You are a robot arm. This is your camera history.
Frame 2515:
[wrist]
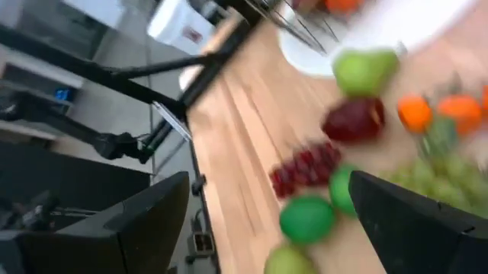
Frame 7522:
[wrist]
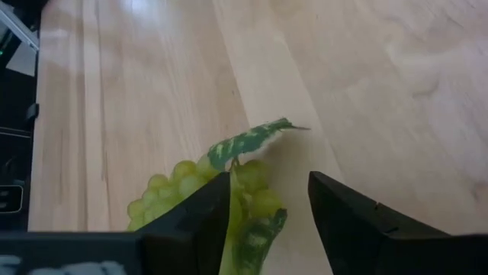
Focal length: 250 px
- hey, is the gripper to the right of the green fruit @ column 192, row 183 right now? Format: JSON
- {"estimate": true}
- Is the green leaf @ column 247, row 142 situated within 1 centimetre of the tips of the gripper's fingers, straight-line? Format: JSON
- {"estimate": false}
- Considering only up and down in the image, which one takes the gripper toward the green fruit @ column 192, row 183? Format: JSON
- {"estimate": "down"}
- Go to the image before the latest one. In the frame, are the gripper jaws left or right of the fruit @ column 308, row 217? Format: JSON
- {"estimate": "left"}
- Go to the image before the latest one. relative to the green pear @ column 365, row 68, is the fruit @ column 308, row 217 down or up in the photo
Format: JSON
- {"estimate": "down"}
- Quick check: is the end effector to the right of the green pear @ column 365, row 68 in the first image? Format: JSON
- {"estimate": false}
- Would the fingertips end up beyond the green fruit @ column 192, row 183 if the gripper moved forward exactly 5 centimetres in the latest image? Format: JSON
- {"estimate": true}
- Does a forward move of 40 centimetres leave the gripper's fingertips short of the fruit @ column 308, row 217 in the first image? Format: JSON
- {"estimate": false}
